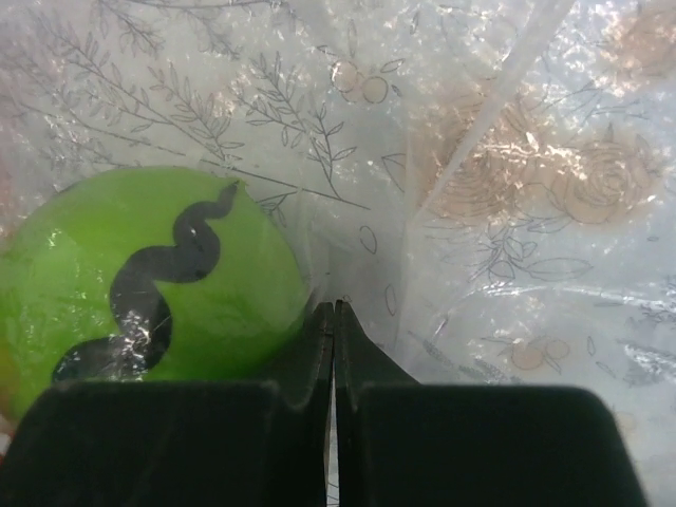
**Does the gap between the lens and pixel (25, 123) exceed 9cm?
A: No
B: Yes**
B

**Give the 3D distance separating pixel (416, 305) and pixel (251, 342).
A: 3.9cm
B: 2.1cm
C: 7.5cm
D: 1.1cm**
C

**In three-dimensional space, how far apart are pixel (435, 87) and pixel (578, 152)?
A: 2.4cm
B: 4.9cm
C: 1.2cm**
B

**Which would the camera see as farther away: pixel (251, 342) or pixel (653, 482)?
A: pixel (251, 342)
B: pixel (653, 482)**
B

